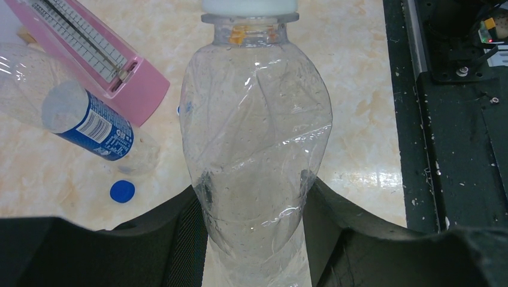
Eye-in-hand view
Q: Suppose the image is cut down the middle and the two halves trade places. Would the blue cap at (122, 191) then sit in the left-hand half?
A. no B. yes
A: A
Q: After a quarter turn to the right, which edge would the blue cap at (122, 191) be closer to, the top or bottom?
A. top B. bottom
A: A
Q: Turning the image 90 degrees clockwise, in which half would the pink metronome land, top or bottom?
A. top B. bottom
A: A
